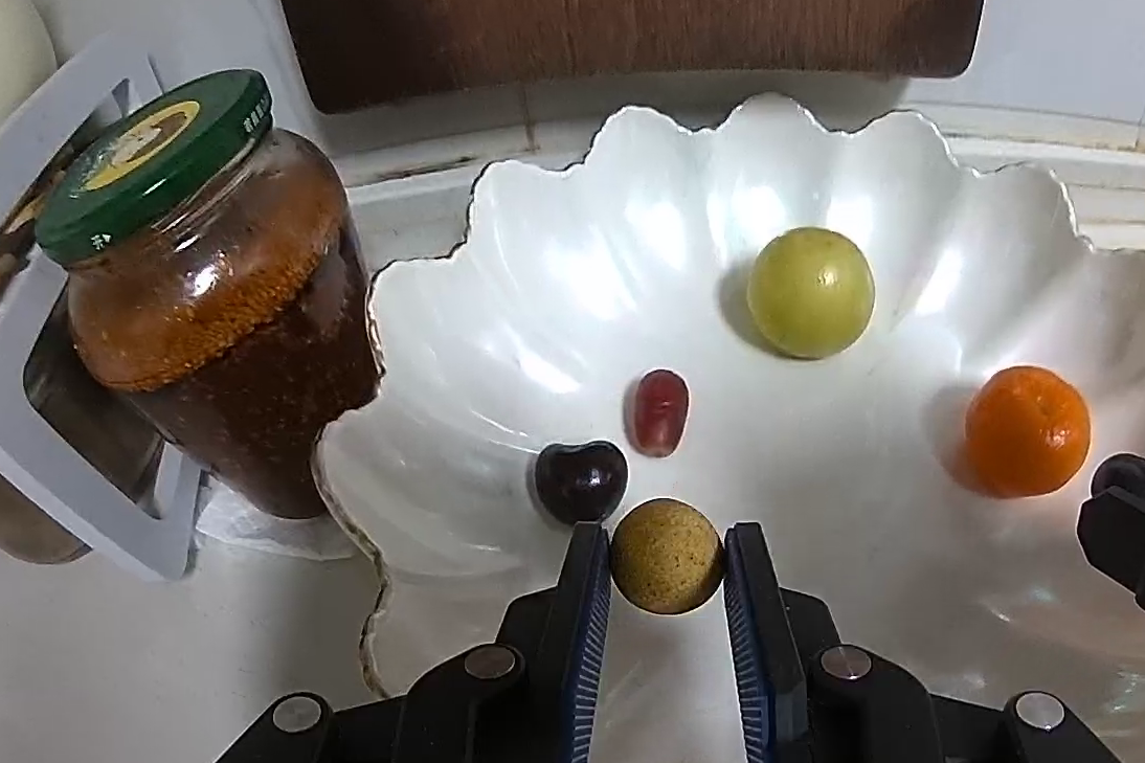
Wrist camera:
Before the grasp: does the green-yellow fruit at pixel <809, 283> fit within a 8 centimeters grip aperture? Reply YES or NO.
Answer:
YES
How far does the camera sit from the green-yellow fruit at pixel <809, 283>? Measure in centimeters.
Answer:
approx. 22.0 centimeters
